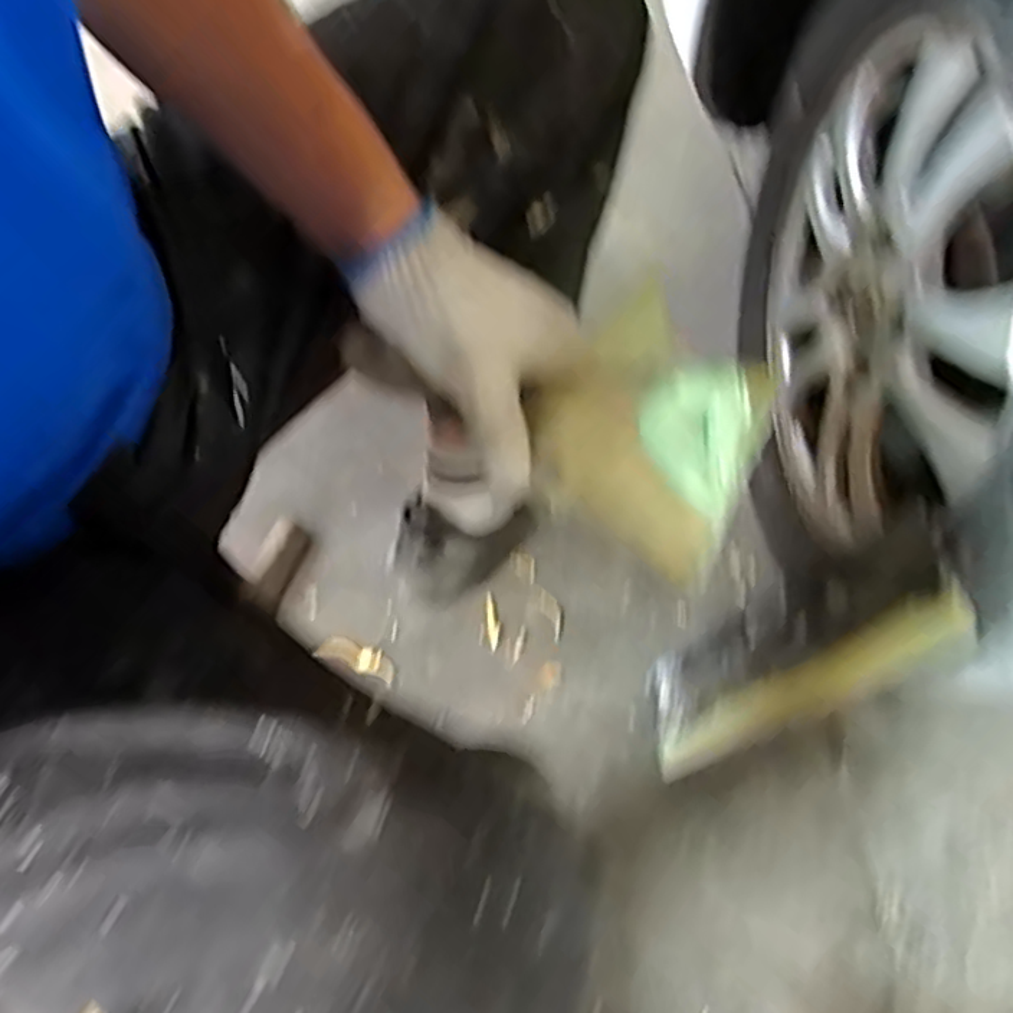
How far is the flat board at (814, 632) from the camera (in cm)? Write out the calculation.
Edge pixels: (656, 724), (959, 577)
Real span ~ 25.5 cm
Span in pixels = sqrt((959 - 656)**2 + (724 - 577)**2) = 337 px
Focal length ~ 820 px
Depth = focal length * real span / span in pixels = 820 * 25.5 / 337 = 62.0 cm
